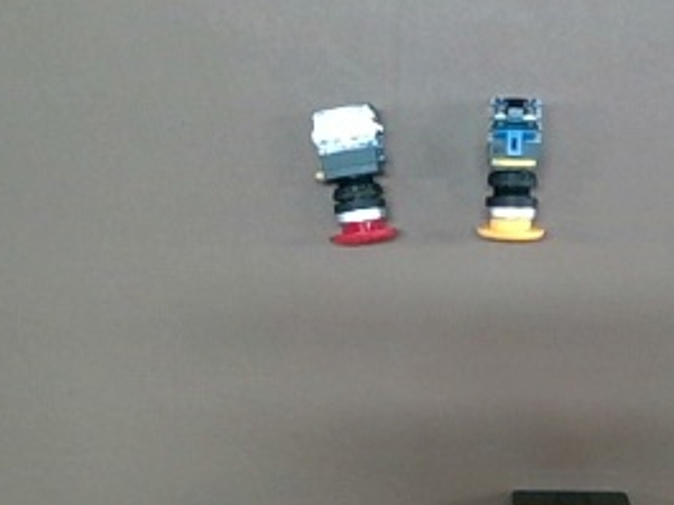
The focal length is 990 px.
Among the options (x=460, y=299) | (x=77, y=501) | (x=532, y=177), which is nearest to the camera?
(x=532, y=177)

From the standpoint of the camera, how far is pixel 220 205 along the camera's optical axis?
1.991 ft

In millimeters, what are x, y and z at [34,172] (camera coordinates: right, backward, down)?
(-181, -623, -49)

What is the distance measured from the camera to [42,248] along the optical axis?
628 millimetres

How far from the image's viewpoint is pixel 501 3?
22.28 inches

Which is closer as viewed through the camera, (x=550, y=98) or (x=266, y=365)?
(x=550, y=98)

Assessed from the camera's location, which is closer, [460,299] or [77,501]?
[460,299]

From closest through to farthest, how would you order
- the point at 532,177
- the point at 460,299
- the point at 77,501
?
the point at 532,177 → the point at 460,299 → the point at 77,501

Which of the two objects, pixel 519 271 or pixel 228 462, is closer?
pixel 519 271

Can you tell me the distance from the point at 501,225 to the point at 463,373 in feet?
0.324

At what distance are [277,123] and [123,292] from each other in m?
0.140

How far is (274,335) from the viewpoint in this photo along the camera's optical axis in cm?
61.1

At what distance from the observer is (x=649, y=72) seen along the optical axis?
1.827 ft

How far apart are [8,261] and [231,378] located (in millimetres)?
154

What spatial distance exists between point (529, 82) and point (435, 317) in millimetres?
151

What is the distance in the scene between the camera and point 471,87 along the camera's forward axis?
575 millimetres

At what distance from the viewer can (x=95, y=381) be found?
2.076 feet

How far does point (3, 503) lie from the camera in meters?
0.652

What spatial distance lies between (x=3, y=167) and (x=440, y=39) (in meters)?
0.275

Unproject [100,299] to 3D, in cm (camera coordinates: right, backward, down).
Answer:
(-14.2, -62.6, 2.8)

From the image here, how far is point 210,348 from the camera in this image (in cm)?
61.9

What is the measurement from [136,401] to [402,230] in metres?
0.196

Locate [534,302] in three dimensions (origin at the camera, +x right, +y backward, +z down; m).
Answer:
(0.119, -0.584, 0.030)
